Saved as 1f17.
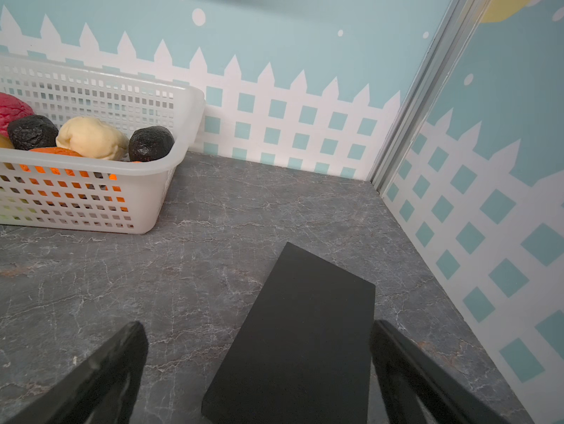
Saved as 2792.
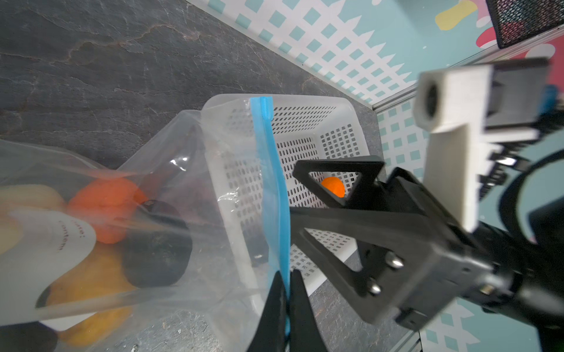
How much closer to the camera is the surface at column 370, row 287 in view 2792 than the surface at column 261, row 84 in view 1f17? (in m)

0.305

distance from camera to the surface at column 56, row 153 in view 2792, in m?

0.215

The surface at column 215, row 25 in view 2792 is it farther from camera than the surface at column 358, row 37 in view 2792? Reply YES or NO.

NO.

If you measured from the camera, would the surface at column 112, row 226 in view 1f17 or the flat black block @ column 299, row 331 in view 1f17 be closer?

flat black block @ column 299, row 331 in view 1f17

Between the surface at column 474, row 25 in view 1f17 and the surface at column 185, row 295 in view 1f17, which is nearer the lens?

surface at column 185, row 295 in view 1f17

